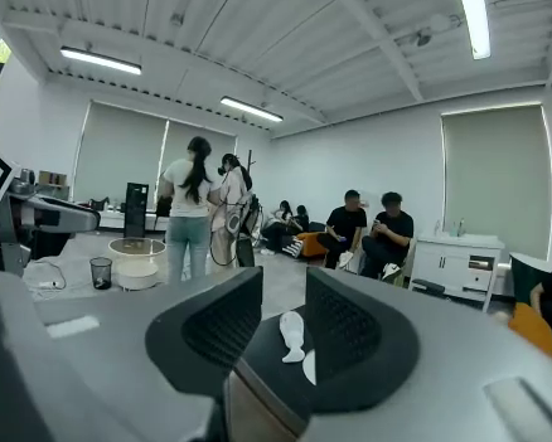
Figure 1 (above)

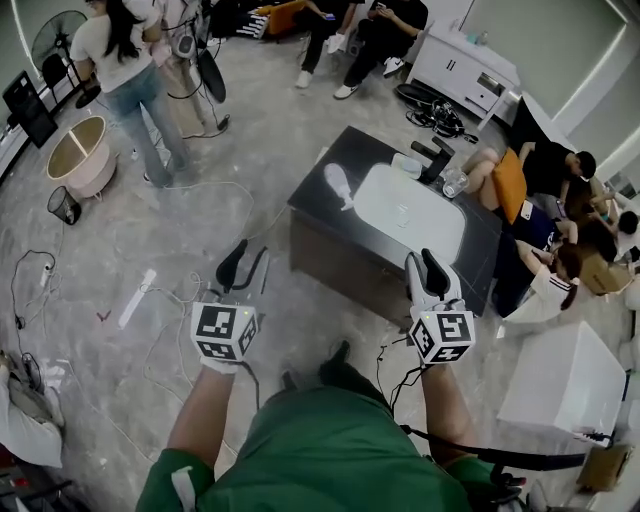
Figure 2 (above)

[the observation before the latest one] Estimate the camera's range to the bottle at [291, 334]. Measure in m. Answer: Maybe 0.51m.
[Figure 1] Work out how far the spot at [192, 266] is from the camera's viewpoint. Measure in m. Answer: Depth: 1.55m.
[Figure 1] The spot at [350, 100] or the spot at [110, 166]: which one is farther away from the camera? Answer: Farther: the spot at [110, 166]
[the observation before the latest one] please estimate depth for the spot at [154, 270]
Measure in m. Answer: The depth is 1.86m.
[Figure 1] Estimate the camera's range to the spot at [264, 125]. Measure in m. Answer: The depth is 4.39m.
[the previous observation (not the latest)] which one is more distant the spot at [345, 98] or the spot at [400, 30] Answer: The spot at [345, 98] is further.
